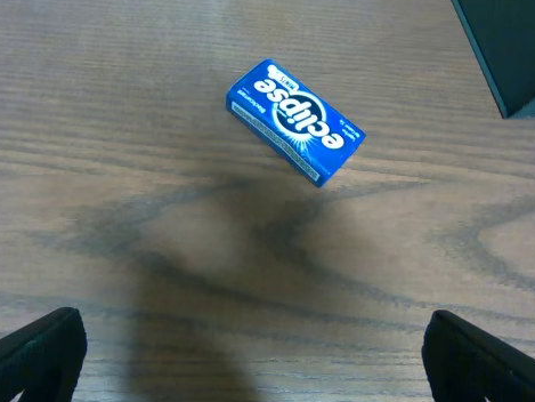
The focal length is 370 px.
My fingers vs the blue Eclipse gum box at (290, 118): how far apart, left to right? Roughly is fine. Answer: Around 22mm to the right.
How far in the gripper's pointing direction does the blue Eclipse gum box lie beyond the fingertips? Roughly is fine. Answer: It's 137mm.
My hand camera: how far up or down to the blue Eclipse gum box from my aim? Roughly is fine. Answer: 21mm up in the wrist view.
